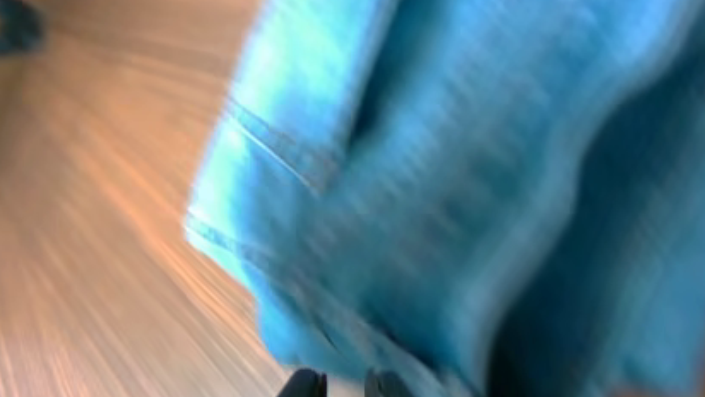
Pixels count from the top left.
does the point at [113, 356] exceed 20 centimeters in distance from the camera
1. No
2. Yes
2

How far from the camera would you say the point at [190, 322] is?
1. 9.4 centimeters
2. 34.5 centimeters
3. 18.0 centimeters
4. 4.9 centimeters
2

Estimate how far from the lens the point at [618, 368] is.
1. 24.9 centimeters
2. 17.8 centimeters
2

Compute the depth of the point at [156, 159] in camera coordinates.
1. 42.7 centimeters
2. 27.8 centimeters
1

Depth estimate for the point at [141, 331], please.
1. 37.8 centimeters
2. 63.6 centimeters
1

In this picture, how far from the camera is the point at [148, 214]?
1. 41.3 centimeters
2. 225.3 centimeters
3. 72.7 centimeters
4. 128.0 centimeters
1

